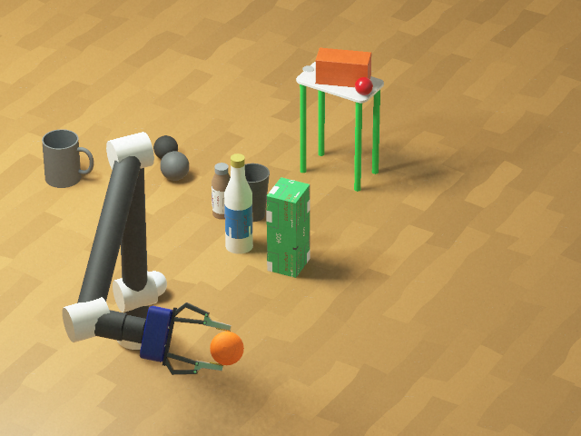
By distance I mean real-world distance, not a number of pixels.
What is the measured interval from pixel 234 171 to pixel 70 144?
1.680 feet

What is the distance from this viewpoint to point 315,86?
16.274 ft

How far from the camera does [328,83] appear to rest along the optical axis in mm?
4959

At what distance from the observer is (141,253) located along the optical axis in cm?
447.1

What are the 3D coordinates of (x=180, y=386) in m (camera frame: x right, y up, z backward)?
(-0.221, -0.338, -4.496)

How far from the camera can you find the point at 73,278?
15.725 ft

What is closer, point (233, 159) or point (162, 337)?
point (162, 337)

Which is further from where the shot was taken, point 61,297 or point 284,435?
point 61,297

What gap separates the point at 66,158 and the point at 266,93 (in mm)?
602

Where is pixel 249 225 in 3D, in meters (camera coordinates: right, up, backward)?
(-0.089, -0.017, -4.833)

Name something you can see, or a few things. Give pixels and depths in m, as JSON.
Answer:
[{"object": "ball", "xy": [174, 165], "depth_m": 5.050}]

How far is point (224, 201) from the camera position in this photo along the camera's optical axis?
15.792ft

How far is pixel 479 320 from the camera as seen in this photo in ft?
15.322

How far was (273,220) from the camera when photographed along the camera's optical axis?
472.8 centimetres

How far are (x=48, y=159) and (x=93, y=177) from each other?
12.4 centimetres

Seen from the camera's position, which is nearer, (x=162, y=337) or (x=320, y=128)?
(x=162, y=337)

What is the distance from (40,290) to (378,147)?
854 mm

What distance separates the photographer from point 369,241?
4901 millimetres
